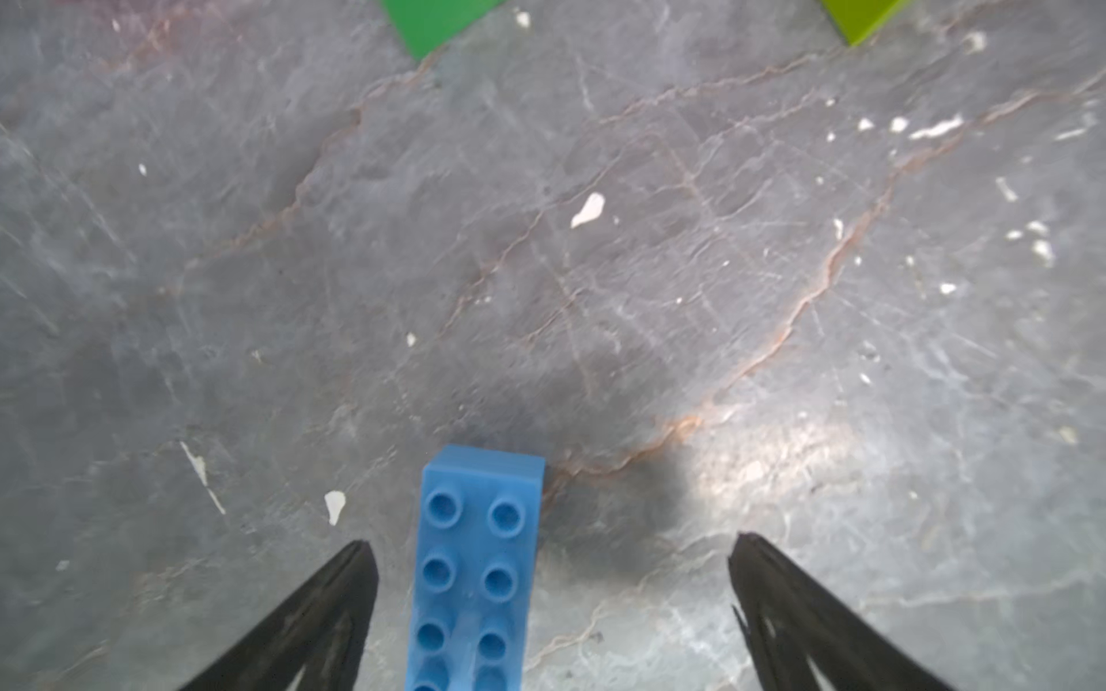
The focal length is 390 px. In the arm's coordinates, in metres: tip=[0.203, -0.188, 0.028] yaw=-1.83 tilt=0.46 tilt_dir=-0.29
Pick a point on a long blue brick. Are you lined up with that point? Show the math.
Long blue brick: pixel (473, 569)
Spot straight below the gripper: (549, 520)
Gap right in the picture ≈ -0.020 m
Gap up in the picture ≈ -0.002 m
Picture right, in the arm's axes = (cos(yaw), sin(yaw)) = (cos(-1.83), sin(-1.83)) = (-0.256, -0.967)
Picture up, in the arm's axes = (-sin(yaw), cos(yaw)) = (0.967, -0.256)
Move = gap right × picture right + gap up × picture up = -0.020 × (-0.256, -0.967) + (-0.002) × (0.967, -0.256) = (0.003, 0.020) m
New position = tip + move = (0.203, -0.188) + (0.003, 0.020) = (0.206, -0.168) m
Length of the move = √(0.003² + 0.020²) = 0.02022 m
Lined up (within 0.02 m)? 0.02022 ≥ 0.02, so no
